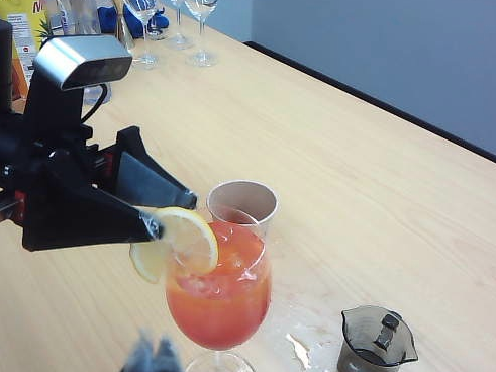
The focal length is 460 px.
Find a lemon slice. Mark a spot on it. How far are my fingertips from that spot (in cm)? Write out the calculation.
Where the fingertips would meet: pixel (155, 348), depth ≈ 9.6 cm
Lemon slice: pixel (187, 237), depth ≈ 29.6 cm
Ahead = object depth − fingertip depth = 29.6 − 9.6 = 20.0 cm
Right of the fingertips ≈ 0.2 cm
Down from the fingertips ≈ 0.7 cm
Distance = √(ahead² + right² + down²) = √(20.0² + 0.2² + 0.7²) = 20.0 cm
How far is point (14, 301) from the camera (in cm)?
51.3
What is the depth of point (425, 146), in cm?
72.1
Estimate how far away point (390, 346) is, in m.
0.428
